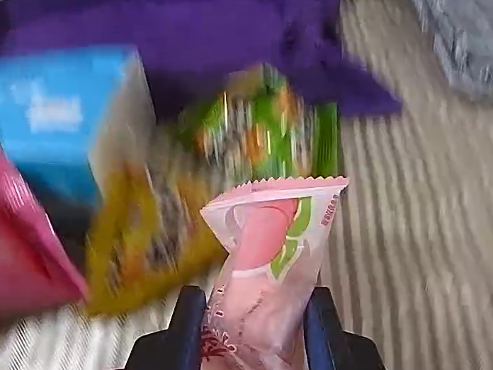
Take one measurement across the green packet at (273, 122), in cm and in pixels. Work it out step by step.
Real size ≈ 8.9 cm
Edges: (178, 130), (338, 117)
Size in the image = sqrt((338 - 178)^2 + (130 - 117)^2) = 161 px
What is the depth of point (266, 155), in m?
0.210
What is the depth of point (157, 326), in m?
0.171
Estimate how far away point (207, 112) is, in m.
0.219
